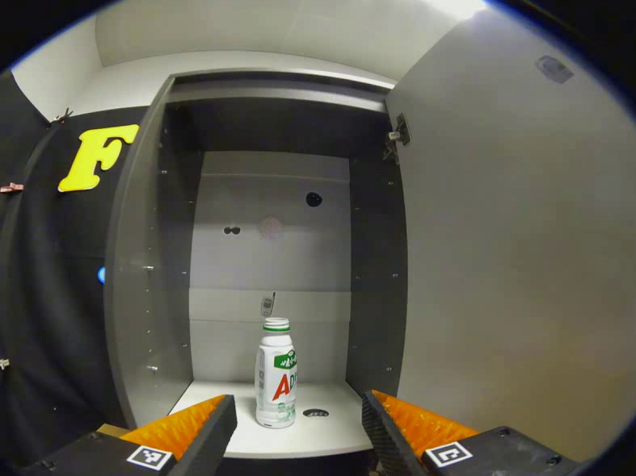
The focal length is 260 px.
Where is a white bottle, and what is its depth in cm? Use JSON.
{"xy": [275, 373], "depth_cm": 35.5}
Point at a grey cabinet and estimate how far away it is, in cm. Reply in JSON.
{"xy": [148, 264], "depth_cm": 32.8}
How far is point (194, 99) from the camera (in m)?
0.289
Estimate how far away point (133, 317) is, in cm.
28.0
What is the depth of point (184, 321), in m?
0.490
